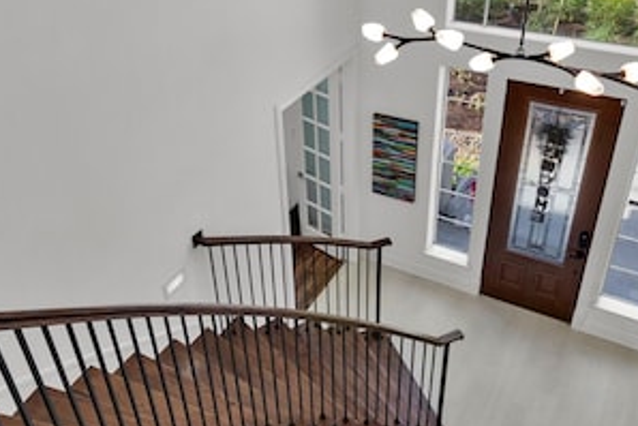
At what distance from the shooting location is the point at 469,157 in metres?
5.46

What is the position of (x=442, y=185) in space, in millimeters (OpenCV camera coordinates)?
(1083, -257, 5749)

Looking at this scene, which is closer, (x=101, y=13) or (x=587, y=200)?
(x=101, y=13)

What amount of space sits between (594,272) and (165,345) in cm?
338

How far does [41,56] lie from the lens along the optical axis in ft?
8.59

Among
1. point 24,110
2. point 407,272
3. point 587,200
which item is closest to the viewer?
point 24,110

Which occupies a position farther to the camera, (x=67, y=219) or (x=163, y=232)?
(x=163, y=232)

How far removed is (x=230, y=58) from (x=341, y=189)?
2376mm

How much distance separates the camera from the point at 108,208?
3.22 meters

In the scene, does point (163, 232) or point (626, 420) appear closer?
point (163, 232)

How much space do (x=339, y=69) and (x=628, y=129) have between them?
2212mm

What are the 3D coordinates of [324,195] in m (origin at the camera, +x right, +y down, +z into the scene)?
(0.05, -0.17, 6.14)

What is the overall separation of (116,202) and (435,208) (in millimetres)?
3326

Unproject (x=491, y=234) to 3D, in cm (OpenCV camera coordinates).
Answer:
(148, 17, 562)

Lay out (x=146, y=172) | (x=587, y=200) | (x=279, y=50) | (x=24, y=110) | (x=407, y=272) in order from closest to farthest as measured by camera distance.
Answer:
(x=24, y=110) → (x=146, y=172) → (x=279, y=50) → (x=587, y=200) → (x=407, y=272)

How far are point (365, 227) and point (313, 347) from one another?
183 cm

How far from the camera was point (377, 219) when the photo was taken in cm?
615

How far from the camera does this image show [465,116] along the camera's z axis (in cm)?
530

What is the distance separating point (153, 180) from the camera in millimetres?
3465

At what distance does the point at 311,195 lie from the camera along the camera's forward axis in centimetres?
629

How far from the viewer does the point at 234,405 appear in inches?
131

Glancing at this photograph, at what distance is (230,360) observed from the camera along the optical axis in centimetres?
389

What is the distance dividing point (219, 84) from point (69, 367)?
173 cm
